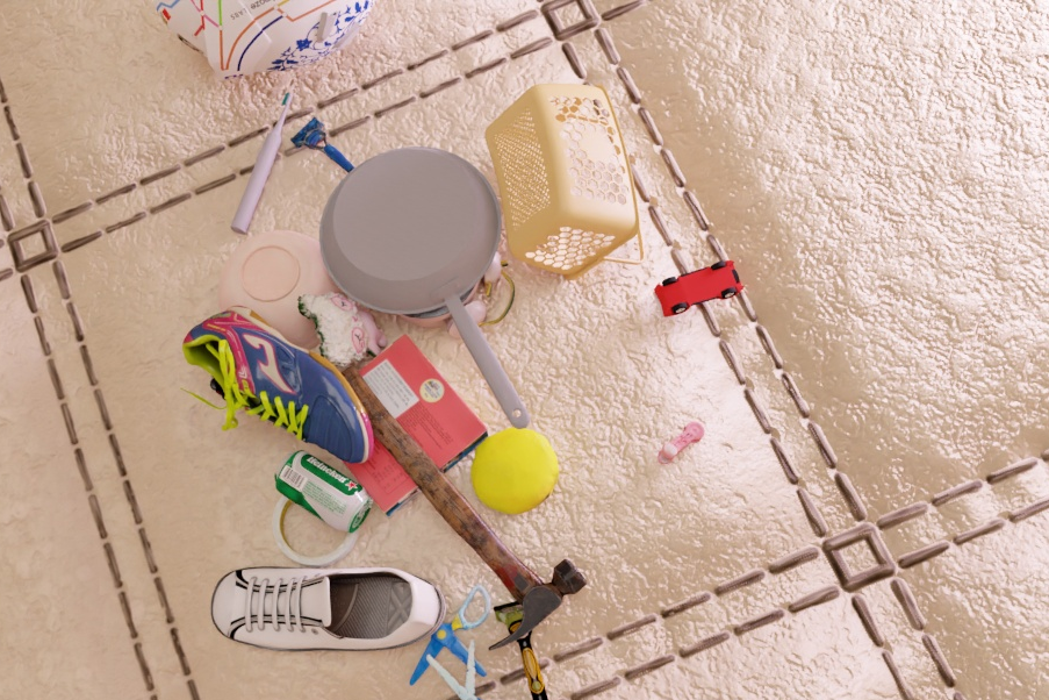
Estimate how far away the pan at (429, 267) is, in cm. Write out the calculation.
Edge pixels: (321, 252), (529, 416)
Actual size ≈ 28.0 cm
Apparent size = √((529 − 321)² + (416 − 252)²) = 265 px
Focal length ≈ 1070 px
Depth = focal length × actual size ÷ apparent size = 1070 × 28.0 ÷ 265 = 113.1 cm
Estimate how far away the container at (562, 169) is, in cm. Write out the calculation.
Edge pixels: (541, 84), (581, 274)
Actual size ≈ 21.1 cm
Apparent size = √((581 − 541)² + (274 − 84)²) = 194 px
Depth = focal length × actual size ÷ apparent size = 1070 × 21.1 ÷ 194 = 116.4 cm
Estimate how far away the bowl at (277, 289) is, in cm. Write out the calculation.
Edge pixels: (239, 244), (336, 290)
Actual size ≈ 12.0 cm
Apparent size = √((336 − 239)² + (290 − 244)²) = 107 px
Depth = focal length × actual size ÷ apparent size = 1070 × 12.0 ÷ 107 = 120.0 cm
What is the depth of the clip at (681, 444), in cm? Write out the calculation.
Edge pixels: (658, 460), (703, 424)
Actual size ≈ 6.0 cm
Apparent size = √((703 − 658)² + (460 − 424)²) = 58 px
Depth = focal length × actual size ÷ apparent size = 1070 × 6.0 ÷ 58 = 110.7 cm
